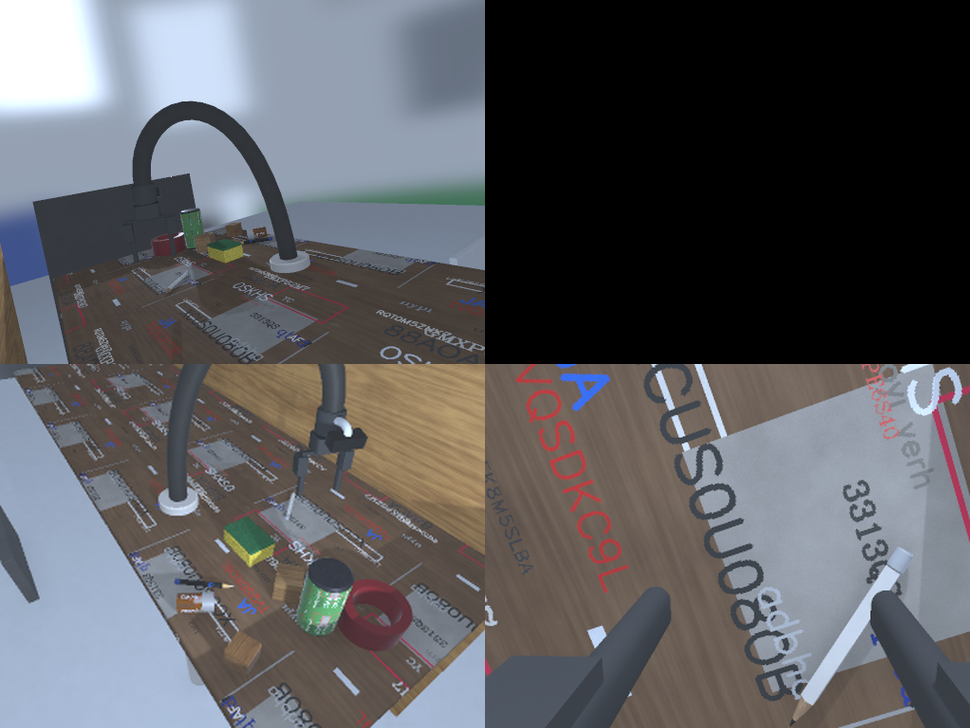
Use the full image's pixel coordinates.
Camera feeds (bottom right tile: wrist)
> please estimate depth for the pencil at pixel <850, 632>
19.3 centimetres
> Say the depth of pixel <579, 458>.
20.3 centimetres
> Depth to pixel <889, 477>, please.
18.1 centimetres
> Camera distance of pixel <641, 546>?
20.9 centimetres
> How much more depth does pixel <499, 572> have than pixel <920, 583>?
3.4 centimetres
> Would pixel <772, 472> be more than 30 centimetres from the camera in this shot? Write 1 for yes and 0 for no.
0
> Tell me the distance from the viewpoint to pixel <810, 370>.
17.5 centimetres
